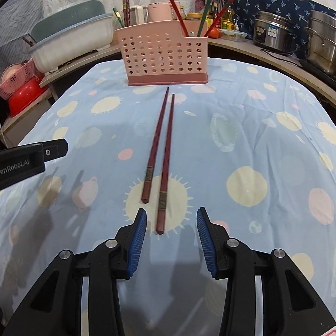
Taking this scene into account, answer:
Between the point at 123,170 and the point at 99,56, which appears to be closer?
the point at 123,170

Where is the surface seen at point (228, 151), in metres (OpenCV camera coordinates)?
(0.073, -0.019, 0.183)

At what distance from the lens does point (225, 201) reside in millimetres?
146

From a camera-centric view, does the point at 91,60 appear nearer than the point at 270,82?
No

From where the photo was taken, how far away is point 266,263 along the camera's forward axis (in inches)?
2.41

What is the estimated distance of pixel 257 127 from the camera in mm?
201

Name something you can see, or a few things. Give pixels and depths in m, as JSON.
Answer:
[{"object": "tablecloth", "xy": [261, 134], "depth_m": 0.193}, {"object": "pink holder", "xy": [163, 59], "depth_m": 0.277}]

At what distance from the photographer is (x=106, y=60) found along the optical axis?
20.42 inches

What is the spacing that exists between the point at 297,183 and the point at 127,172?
0.201 m

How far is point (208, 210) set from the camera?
143mm

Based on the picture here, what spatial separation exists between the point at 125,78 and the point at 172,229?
403 mm

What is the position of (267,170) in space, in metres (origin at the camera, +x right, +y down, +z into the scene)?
(0.115, 0.003, 0.159)

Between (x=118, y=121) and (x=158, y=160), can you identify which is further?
(x=118, y=121)

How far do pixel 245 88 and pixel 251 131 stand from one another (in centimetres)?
15.3

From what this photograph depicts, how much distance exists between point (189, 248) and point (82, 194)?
0.422 ft

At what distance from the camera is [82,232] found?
5.35 inches

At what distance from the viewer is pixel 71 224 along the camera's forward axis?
141 millimetres

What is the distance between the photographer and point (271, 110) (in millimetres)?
226
